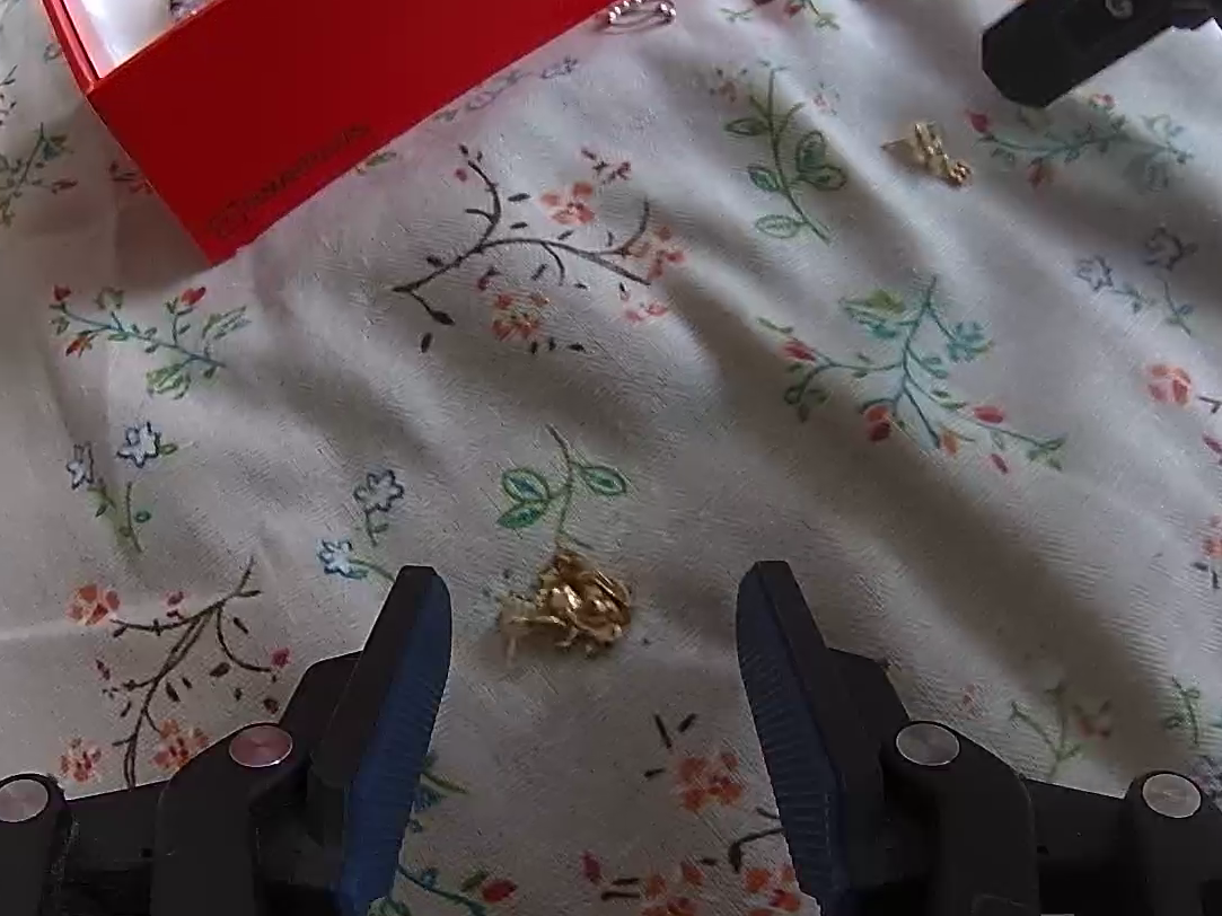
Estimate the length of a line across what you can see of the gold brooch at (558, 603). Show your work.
Actual size ≈ 2.1 cm
Endpoints: (502, 605), (629, 601)
Size in pixels = √((629 - 502)² + (605 - 601)²) = 127 px
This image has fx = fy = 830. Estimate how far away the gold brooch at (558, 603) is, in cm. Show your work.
Depth = focal length × actual size / size in pixels = 830 × 2.1 / 127 = 13.7 cm
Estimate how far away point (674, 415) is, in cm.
14.5
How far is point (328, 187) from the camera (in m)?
0.179
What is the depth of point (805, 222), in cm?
16.1
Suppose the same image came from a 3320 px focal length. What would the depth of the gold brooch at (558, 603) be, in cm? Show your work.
Depth = focal length × actual size / size in pixels = 3320 × 2.1 / 127 = 54.9 cm
